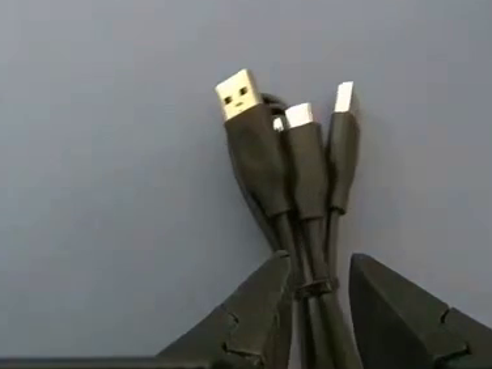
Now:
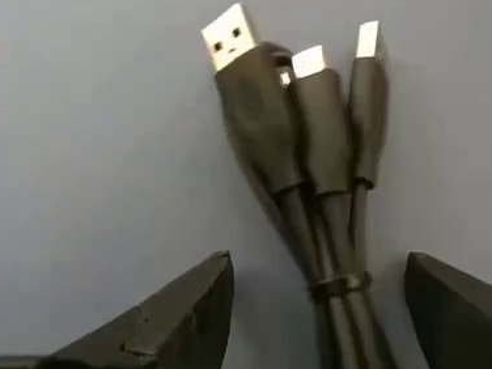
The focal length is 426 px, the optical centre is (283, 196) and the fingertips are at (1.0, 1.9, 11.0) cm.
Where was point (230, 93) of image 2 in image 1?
[236, 137]
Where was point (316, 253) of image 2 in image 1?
[299, 262]
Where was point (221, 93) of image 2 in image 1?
[228, 136]
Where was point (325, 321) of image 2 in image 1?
[299, 316]
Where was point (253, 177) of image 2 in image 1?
[251, 202]
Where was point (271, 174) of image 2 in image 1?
[265, 202]
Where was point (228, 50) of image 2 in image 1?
[236, 104]
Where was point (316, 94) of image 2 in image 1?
[303, 142]
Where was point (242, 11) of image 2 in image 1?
[248, 74]
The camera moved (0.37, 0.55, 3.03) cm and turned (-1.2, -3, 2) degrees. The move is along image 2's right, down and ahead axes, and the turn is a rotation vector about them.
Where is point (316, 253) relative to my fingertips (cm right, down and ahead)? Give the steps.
In image 1: (299, 262)
Lens distortion: small
Corrected for the turn = (299, 262) rotated by (1.2, 3, -2) degrees = (323, 252)
Shift in x = 323 - 316 = 7 px, too small to triangulate
Depth by eye ≈ 9.7 cm
Right of the camera = (x - centre x) · depth / focal length = (316 - 283) · 9.7 / 426 = 0.8 cm
Down from the camera = (y - centre y) · depth / focal length = (253 - 196) · 9.7 / 426 = 1.3 cm
From the fingertips = (right, down, depth) - fingertips = (0.8, 1.3, 9.7) - (1.0, 1.9, 11.0) = (-0.2, -0.6, -1.3) cm
Between the fingers? maybe
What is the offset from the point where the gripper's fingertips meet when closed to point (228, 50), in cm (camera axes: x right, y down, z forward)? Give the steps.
In image 1: (236, 104)
Lens distortion: small
Corrected for the turn = (236, 104) rotated by (1.2, 3, -2) degrees = (255, 96)
Shift in y = 96 - 50 = 46 px
Pixels from centre = 96 - 196 = -100 px
Depth = (focal length · move down - pixels from centre · move ahead) / shift = (426 · 0.55 - (-100) · 3.03) / 46 = (234.3 - (-303)) / 46 = 537.3 / 46 = 11.7 cm
Right of the camera = (x - centre x) · depth / focal length = (228 - 283) · 11.7 / 426 = -1.5 cm
Down from the camera = (y - centre y) · depth / focal length = (50 - 196) · 11.7 / 426 = -4.0 cm
From the fingertips = (right, down, depth) - fingertips = (-1.5, -4.0, 11.7) - (1.0, 1.9, 11.0) = (-2.5, -5.9, 0.7) cm
Between the fingers? no
